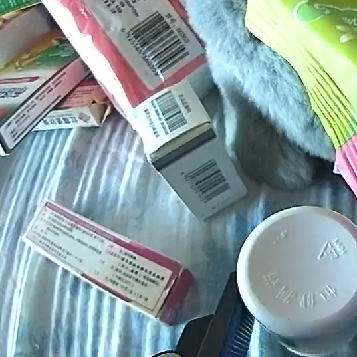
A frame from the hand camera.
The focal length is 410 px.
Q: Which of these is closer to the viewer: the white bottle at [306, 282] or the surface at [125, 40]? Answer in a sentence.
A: Of the two, the white bottle at [306, 282] and the surface at [125, 40], the one nearest the camera is the white bottle at [306, 282].
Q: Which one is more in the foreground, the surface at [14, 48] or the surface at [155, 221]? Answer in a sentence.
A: From the camera's viewpoint, the closer of the surface at [14, 48] and the surface at [155, 221] is the surface at [155, 221].
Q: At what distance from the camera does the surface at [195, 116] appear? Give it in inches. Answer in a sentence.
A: The range from the camera to the surface at [195, 116] is 6.5 in.
